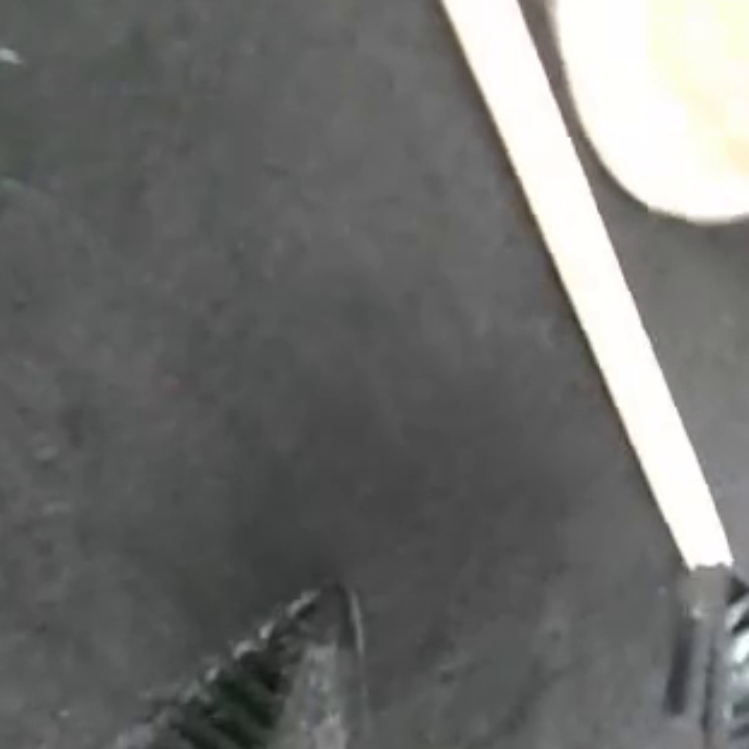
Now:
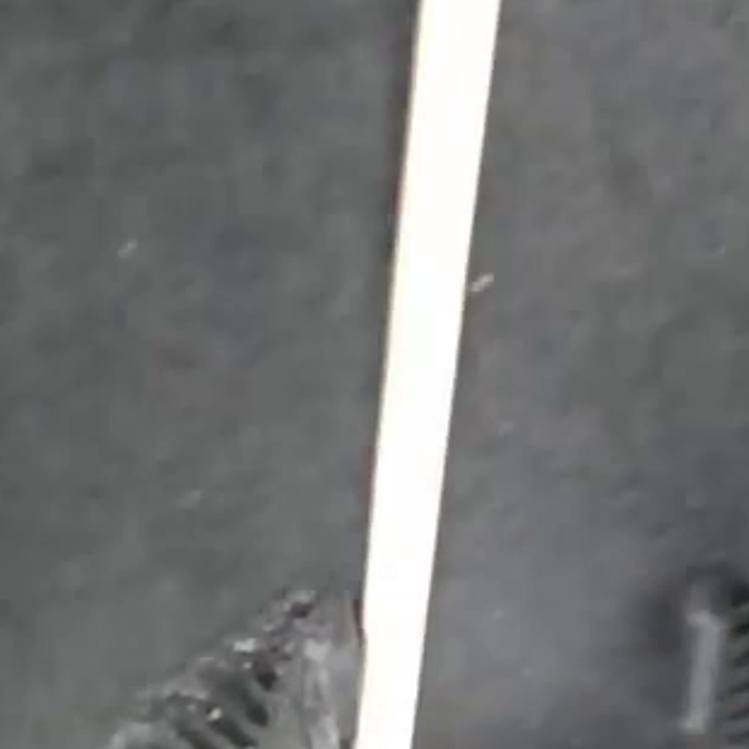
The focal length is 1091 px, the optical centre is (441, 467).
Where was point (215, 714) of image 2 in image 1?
moved
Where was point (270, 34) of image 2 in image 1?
out of view
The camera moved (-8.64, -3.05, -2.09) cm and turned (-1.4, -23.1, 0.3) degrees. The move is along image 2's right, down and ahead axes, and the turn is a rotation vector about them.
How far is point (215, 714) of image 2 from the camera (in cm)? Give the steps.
Match in image 1: it moved, so can't triangulate
Depth: about 10.0 cm
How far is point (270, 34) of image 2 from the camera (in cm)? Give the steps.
Match in image 1: out of view, so can't triangulate
Depth: about 9.3 cm
